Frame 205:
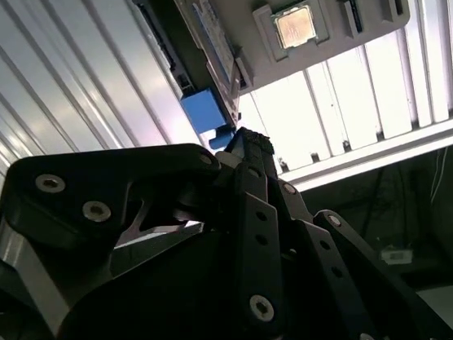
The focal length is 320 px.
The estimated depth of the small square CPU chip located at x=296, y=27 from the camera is 306 mm.
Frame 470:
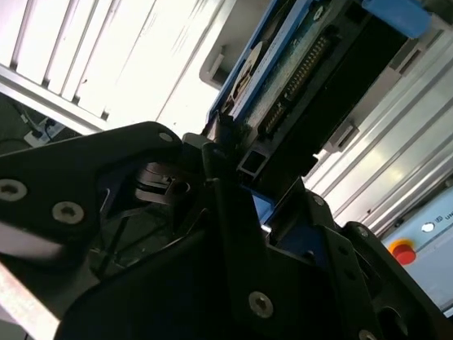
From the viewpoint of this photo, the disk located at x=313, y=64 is 105 mm away.
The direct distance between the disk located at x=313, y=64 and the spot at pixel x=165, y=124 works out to 342 mm.
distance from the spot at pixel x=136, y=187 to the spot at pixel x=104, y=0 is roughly 334 mm
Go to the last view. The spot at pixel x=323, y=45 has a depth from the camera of 102 mm.
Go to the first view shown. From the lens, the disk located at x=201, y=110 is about 208 mm away.
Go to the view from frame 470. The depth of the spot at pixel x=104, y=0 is 355 mm.
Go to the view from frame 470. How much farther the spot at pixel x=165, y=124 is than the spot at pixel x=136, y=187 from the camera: 324 mm.
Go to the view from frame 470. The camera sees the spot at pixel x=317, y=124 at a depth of 111 mm.
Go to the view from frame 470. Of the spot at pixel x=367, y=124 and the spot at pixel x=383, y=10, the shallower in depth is the spot at pixel x=383, y=10.
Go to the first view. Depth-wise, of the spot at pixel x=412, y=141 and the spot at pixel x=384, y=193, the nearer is the spot at pixel x=412, y=141.
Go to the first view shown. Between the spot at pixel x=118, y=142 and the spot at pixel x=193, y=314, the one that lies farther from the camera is the spot at pixel x=118, y=142.
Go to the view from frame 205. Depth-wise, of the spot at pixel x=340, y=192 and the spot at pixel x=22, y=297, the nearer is the spot at pixel x=22, y=297.
